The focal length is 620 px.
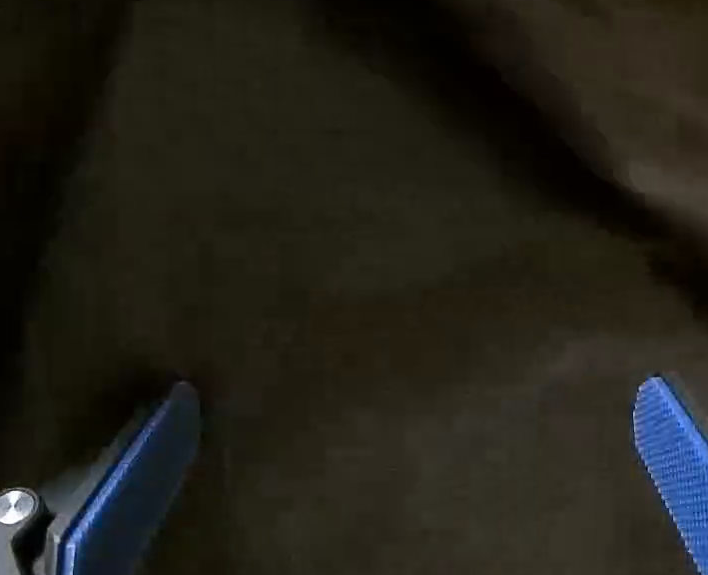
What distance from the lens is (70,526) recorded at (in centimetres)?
7.6

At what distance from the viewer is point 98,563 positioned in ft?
0.248

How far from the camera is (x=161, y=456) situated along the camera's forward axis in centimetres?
10.1

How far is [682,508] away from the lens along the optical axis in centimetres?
9.1

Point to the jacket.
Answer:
(406, 54)

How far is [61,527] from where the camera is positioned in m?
0.075

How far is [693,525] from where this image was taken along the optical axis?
0.283 feet
